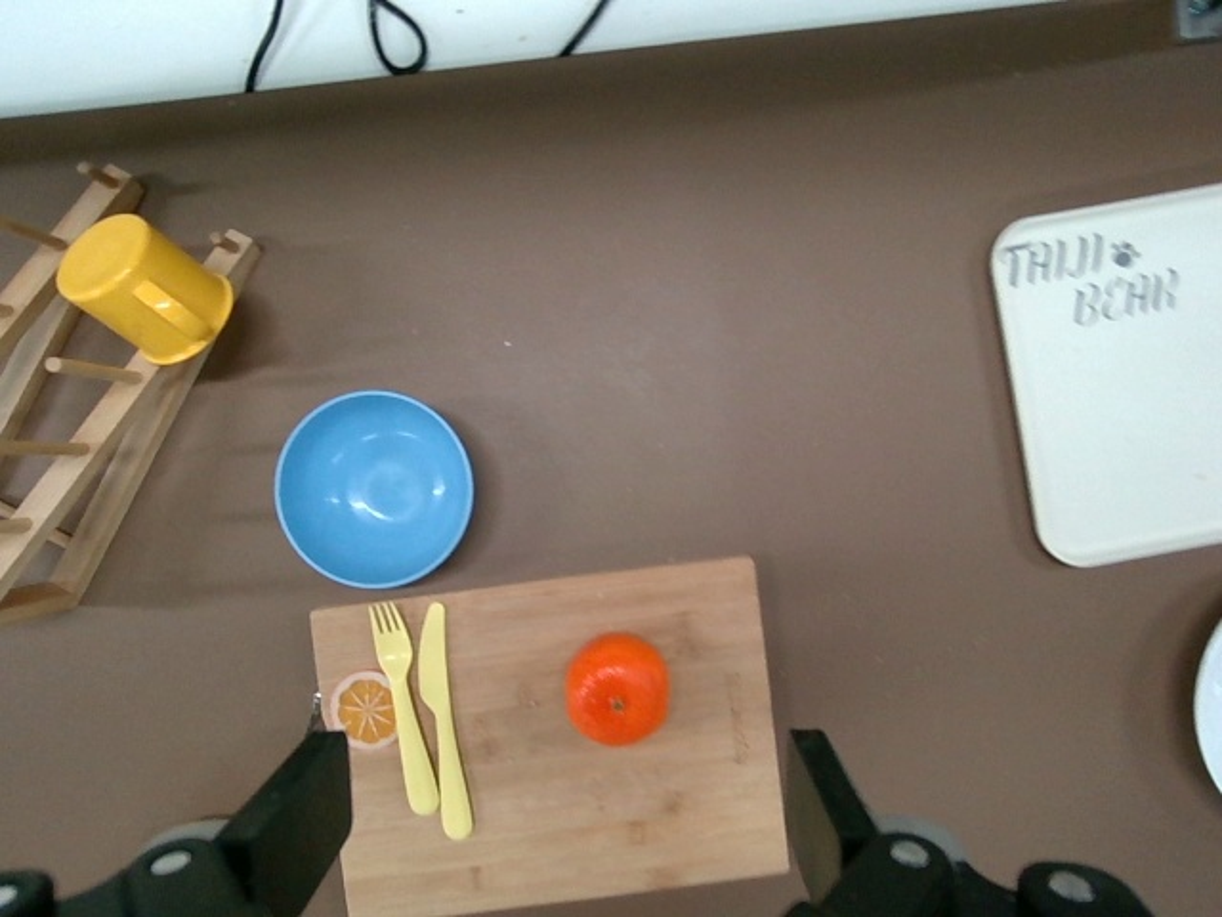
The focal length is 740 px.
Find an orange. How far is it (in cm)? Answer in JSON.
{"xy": [619, 688], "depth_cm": 48.6}
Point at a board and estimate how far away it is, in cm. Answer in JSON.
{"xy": [650, 803], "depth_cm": 54.5}
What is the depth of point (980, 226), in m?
0.563
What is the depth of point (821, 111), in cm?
56.2
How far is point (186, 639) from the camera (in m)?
0.555
